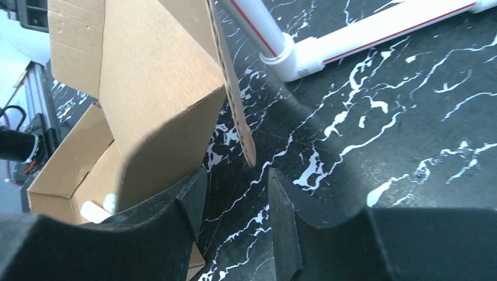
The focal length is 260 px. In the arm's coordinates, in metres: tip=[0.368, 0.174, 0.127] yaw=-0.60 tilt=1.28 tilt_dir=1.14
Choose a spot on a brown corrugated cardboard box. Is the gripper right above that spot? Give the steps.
Brown corrugated cardboard box: at (154, 108)
Where the gripper would land: (296, 197)
Error right in the image: about -0.031 m
Error up in the image: about 0.033 m
Image right, in the arm's axes = (cos(yaw), sin(yaw)) = (cos(-0.60), sin(-0.60)) = (0.825, -0.565)
Image up, in the arm's axes = (-sin(yaw), cos(yaw)) = (0.565, 0.825)
Move = error right * image right + error up * image up = -0.031 * (0.825, -0.565) + 0.033 * (0.565, 0.825) = (-0.007, 0.045) m
New position = tip + move = (0.368, 0.174) + (-0.007, 0.045) = (0.361, 0.219) m
Length of the move = sqrt((-0.007)^2 + 0.045^2) = 0.046 m
Lined up (within 0.02 m)? 0.046 >= 0.02, so no
